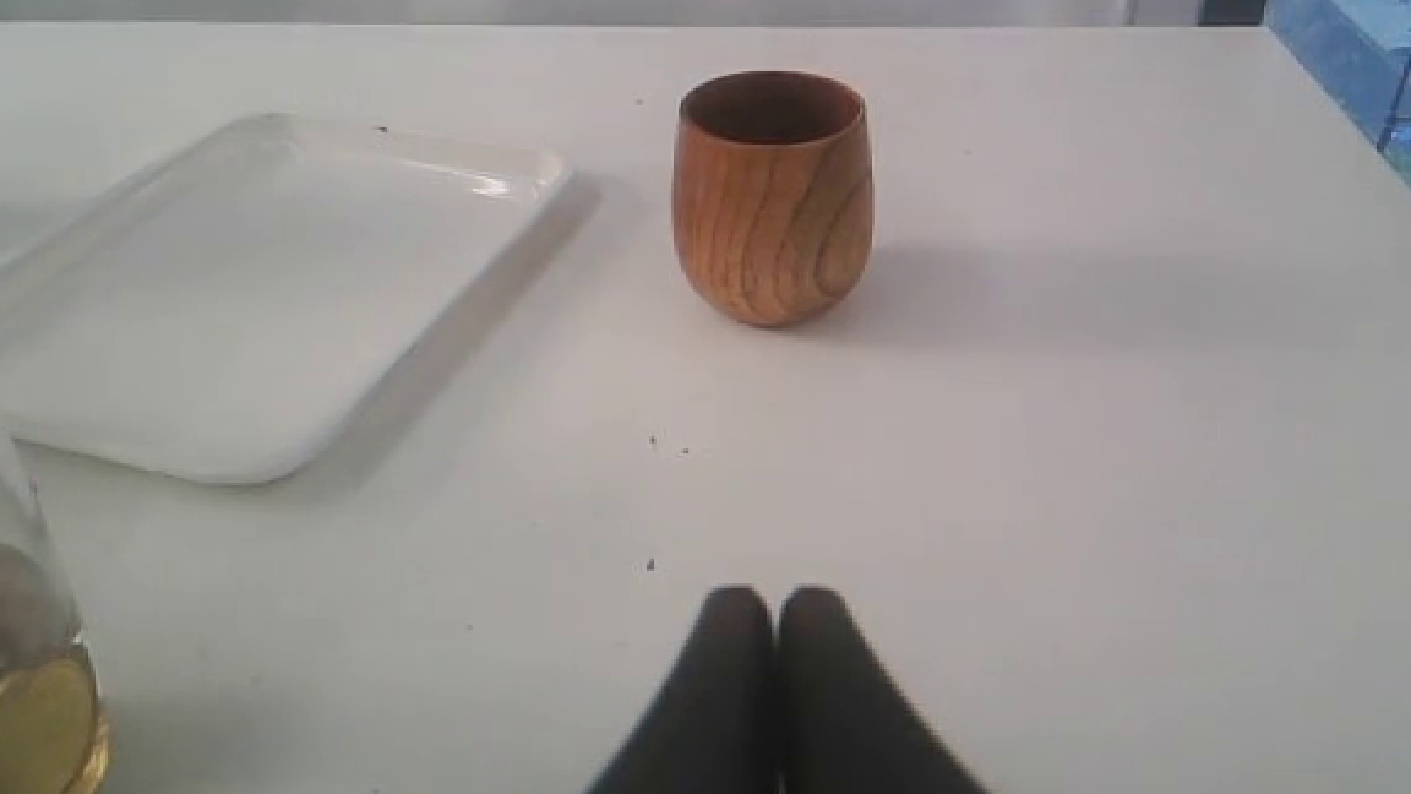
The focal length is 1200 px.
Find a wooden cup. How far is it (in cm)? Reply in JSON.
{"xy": [770, 194], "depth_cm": 40.8}
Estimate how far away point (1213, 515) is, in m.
0.37
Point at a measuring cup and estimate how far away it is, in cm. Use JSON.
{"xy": [13, 738], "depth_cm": 25.4}
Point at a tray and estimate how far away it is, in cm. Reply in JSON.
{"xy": [231, 295], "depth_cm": 47.1}
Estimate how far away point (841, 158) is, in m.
0.41
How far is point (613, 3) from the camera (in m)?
0.74
